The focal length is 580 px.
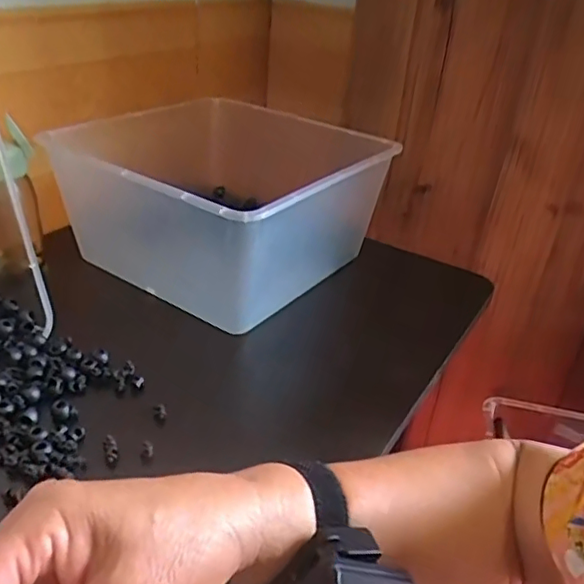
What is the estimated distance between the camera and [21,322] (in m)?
0.522

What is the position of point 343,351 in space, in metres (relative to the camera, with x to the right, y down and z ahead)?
(0.065, 0.075, 0.739)

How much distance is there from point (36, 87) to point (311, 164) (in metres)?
0.340

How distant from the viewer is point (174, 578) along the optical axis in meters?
0.213

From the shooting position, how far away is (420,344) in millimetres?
750

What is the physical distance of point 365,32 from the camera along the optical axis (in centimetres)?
73.4

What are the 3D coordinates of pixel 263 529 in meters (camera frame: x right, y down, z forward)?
(-0.012, 0.101, 0.249)

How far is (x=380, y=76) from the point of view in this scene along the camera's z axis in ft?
2.490

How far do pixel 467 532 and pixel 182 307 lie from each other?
14.62 inches

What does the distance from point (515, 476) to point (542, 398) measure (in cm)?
65.6

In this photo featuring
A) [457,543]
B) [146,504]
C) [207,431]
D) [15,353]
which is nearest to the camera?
[146,504]

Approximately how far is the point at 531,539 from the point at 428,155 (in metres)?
0.553

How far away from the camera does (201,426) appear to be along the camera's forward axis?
734 millimetres

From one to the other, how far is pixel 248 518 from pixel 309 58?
78.5cm

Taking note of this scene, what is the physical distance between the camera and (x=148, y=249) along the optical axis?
578 millimetres

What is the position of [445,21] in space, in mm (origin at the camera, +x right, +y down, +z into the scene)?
(169, -298, 643)

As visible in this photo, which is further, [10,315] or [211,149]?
[211,149]

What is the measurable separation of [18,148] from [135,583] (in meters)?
0.509

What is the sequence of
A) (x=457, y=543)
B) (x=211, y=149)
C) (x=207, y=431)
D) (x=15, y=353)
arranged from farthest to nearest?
1. (x=211, y=149)
2. (x=207, y=431)
3. (x=15, y=353)
4. (x=457, y=543)

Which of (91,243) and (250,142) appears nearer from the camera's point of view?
(91,243)

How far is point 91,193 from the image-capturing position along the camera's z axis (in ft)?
1.917

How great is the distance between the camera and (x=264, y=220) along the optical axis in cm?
49.4

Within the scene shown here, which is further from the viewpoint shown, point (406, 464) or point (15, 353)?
point (15, 353)
